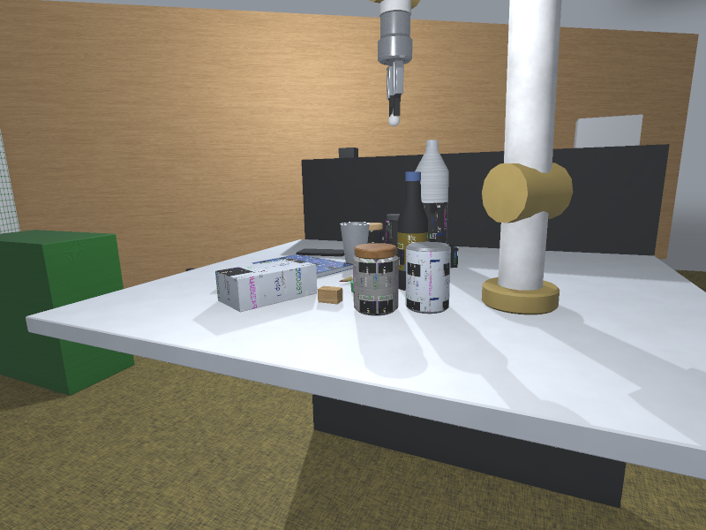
| depth of the block at pixel (330, 295) | 739 millimetres |
| depth of the phone at pixel (321, 252) | 1210 millimetres |
| depth of the cup at pixel (353, 238) | 1050 millimetres |
| depth of the jar at pixel (375, 278) | 653 millimetres |
| depth of the point at (694, 314) | 648 millimetres |
| depth of the point at (564, 222) | 1210 millimetres |
